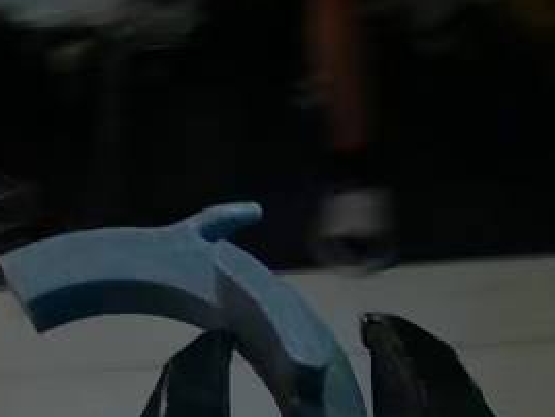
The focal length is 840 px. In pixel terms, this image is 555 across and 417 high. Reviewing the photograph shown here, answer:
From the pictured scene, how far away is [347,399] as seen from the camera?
0.089 meters

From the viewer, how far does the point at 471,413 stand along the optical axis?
0.275 feet

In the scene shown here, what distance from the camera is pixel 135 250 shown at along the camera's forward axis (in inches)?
4.08

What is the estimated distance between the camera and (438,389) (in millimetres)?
85

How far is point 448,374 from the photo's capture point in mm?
89

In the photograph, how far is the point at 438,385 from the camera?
86 millimetres

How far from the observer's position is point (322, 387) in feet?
0.294
